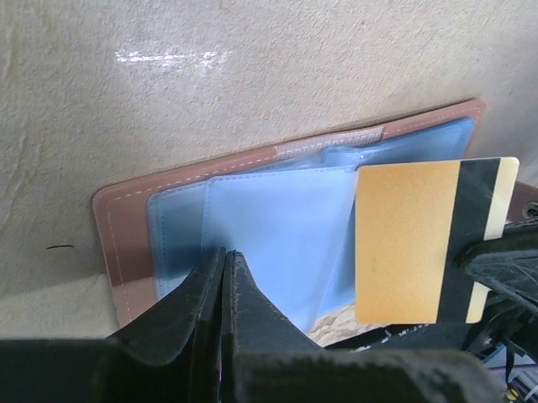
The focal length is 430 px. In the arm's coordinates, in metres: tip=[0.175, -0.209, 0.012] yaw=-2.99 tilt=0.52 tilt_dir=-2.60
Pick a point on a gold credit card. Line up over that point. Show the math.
Gold credit card: at (402, 240)
Spot straight below the gripper: (214, 242)
Gap right in the image ~ 0.068 m
Gap up in the image ~ -0.007 m
Image right, in the arm's axes = (cos(yaw), sin(yaw)) = (cos(-2.99), sin(-2.99)) = (-0.989, -0.151)
Image up, in the arm's axes = (-sin(yaw), cos(yaw)) = (0.151, -0.989)
Move = gap right * image right + gap up * image up = 0.068 * (-0.989, -0.151) + (-0.007) * (0.151, -0.989) = (-0.068, -0.003) m
New position = tip + move = (0.175, -0.209) + (-0.068, -0.003) = (0.107, -0.212) m
Length of the move = sqrt((-0.068)**2 + (-0.003)**2) = 0.068 m
Already lined up (within 0.02 m)? 0.068 >= 0.02, so no
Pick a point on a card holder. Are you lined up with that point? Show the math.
Card holder: at (121, 245)
Spot straight below the gripper: (214, 242)
Gap right in the image ~ -0.031 m
Gap up in the image ~ 0.015 m
Image right, in the arm's axes = (cos(yaw), sin(yaw)) = (cos(-2.99), sin(-2.99)) = (-0.989, -0.151)
Image up, in the arm's axes = (-sin(yaw), cos(yaw)) = (0.151, -0.989)
Move = gap right * image right + gap up * image up = -0.031 * (-0.989, -0.151) + 0.015 * (0.151, -0.989) = (0.033, -0.010) m
New position = tip + move = (0.175, -0.209) + (0.033, -0.010) = (0.208, -0.219) m
Length of the move = sqrt(0.033**2 + (-0.010)**2) = 0.034 m
Lined up (within 0.02 m)? 0.034 >= 0.02, so no
